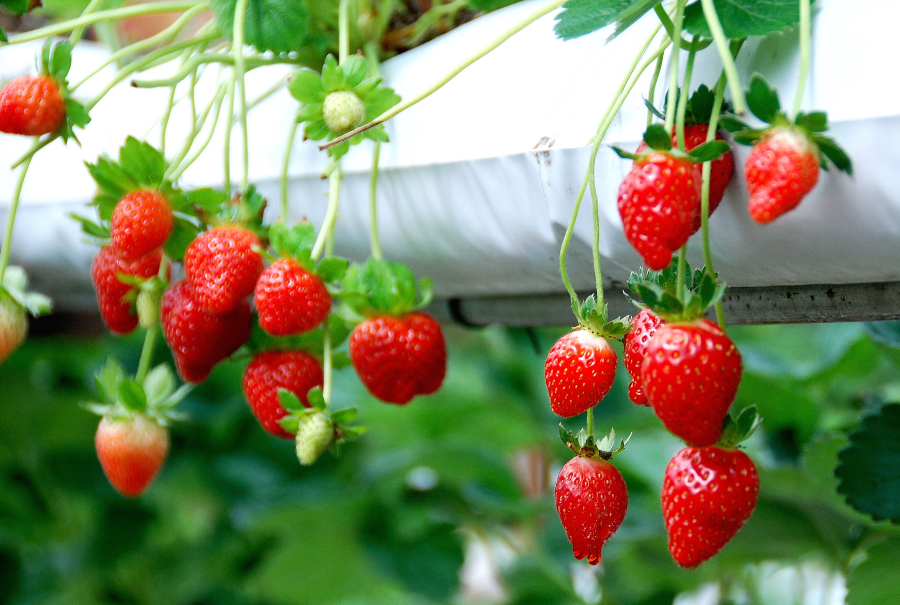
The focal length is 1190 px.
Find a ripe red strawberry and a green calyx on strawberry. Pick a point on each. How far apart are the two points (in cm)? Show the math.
Ripe red strawberry: pixel (691, 378), depth ≈ 37.3 cm
Green calyx on strawberry: pixel (780, 119), depth ≈ 37.1 cm
Difference in the image plane ≈ 8.5 cm
Depth difference = 37.3 − 37.1 = 0.2 cm
Total distance = √(difference in the image plane² + depth difference²) = √(8.5² + 0.2²) = 8.5 cm
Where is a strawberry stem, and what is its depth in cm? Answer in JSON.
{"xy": [595, 149], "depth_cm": 40.4}
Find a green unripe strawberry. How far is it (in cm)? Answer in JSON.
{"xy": [313, 437], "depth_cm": 45.9}
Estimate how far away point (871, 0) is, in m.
0.404
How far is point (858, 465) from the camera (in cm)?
64.0
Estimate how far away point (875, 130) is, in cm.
37.8
